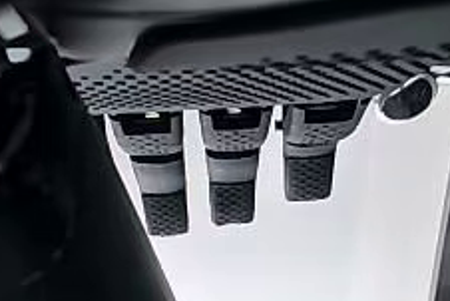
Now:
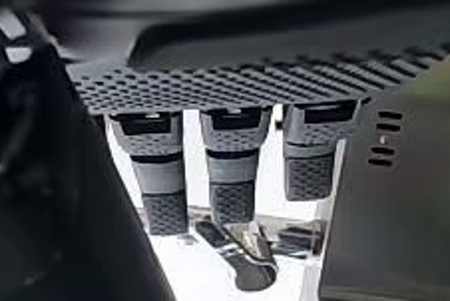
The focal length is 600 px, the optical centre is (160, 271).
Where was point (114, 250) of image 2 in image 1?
on the gripper
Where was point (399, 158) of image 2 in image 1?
out of view
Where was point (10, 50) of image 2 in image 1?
on the gripper
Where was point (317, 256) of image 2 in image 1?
out of view
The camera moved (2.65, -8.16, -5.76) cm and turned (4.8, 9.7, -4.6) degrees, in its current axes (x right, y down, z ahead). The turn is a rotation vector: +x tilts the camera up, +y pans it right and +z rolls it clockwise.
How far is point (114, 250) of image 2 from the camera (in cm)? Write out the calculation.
Same point in image 1: it moves with the camera, so can't triangulate
Estimated depth ≈ 6.3 cm
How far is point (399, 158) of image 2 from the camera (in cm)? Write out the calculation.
Same point in image 1: out of view, so can't triangulate
Estimated depth ≈ 49.2 cm
